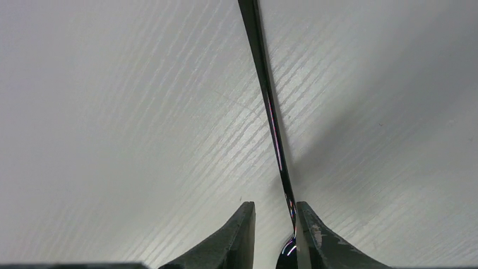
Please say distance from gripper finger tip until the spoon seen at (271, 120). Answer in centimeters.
roughly 4.4 cm
